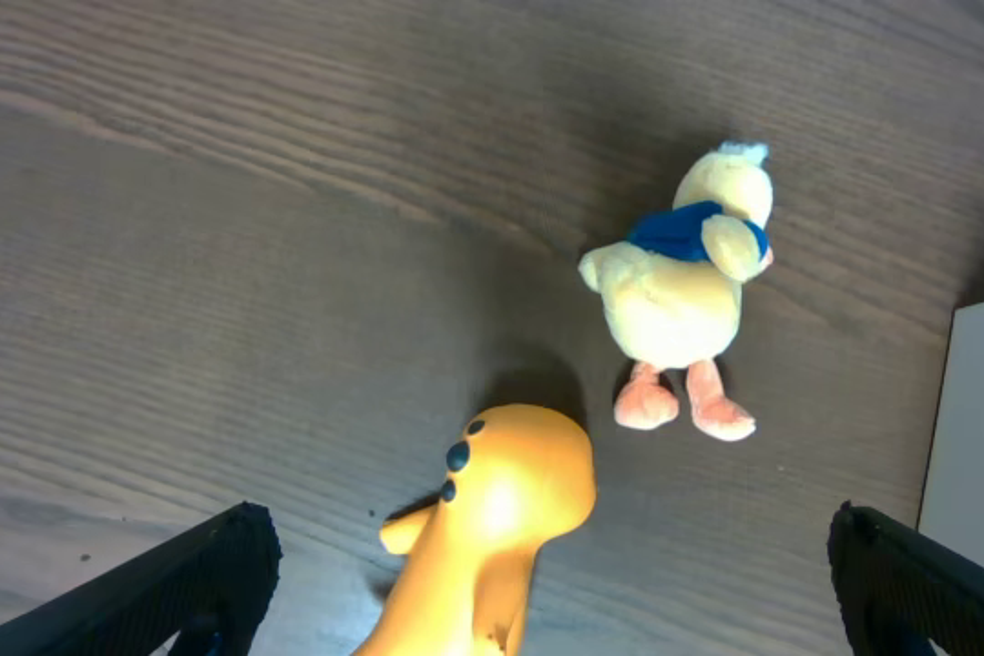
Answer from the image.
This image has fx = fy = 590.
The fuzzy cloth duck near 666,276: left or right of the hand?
For the fuzzy cloth duck near 666,276, it's right.

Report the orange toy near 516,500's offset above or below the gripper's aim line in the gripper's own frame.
Shift 0.098 m down.

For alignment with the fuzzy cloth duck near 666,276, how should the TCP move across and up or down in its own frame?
Shift 0.053 m right and 0.023 m down.

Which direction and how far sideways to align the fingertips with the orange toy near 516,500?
Close to 0.012 m left.

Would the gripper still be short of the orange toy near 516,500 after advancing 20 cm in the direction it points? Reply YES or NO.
NO

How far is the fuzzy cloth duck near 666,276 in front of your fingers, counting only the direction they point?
Roughly 0.176 m ahead of the tips.

